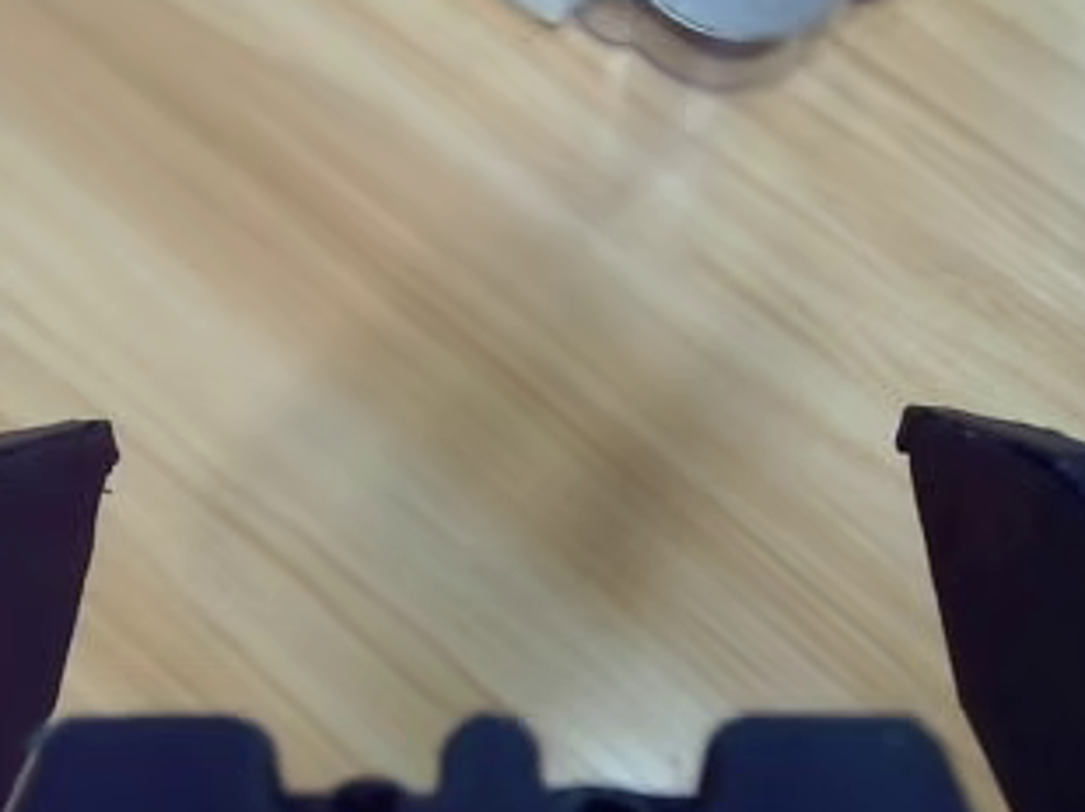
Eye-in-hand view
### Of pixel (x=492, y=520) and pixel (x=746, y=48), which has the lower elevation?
pixel (x=492, y=520)

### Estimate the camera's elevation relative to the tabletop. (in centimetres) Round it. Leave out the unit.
29

